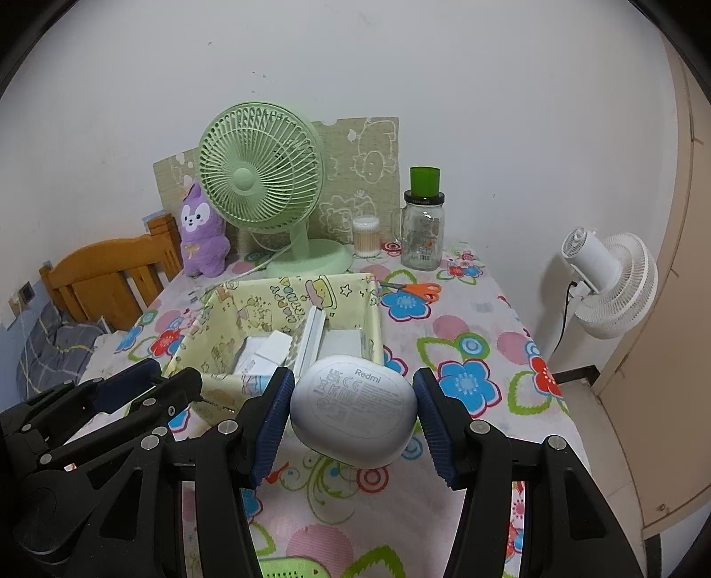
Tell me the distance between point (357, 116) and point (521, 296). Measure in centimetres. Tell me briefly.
Roughly 65.4 cm.
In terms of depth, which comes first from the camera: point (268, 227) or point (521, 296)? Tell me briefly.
Point (268, 227) is closer.
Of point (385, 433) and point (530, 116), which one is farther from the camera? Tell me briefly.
Point (530, 116).
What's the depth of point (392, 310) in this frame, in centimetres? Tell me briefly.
The depth is 40.9 cm.
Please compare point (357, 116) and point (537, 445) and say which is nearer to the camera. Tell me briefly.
Going with point (537, 445).
